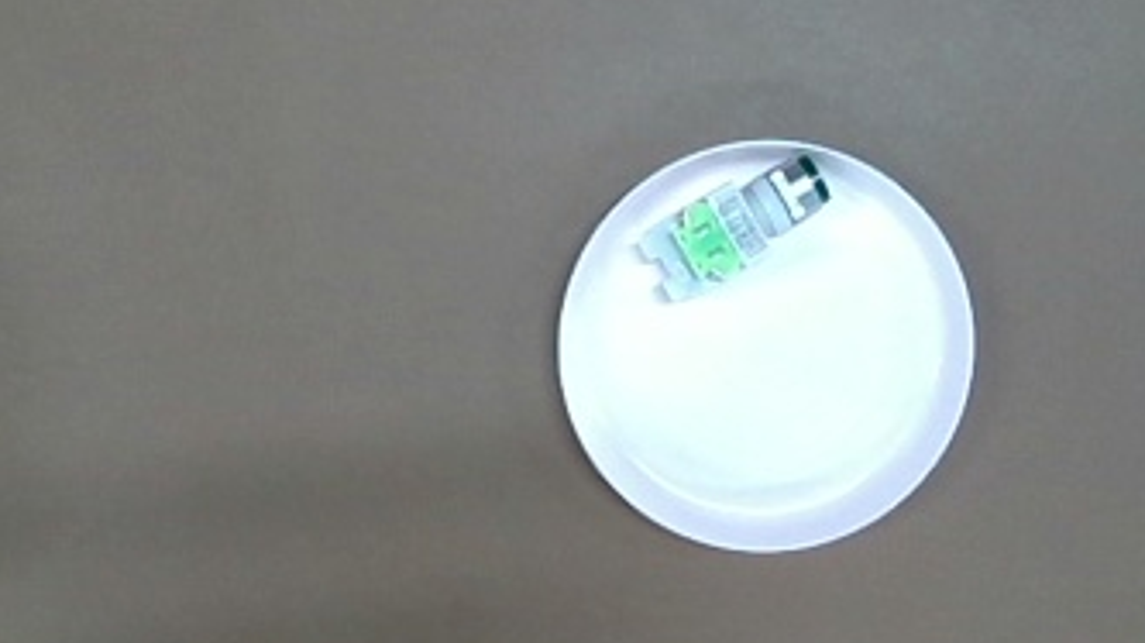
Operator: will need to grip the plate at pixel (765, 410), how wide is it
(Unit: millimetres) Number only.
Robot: 184
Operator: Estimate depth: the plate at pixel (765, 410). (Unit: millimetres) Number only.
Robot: 611
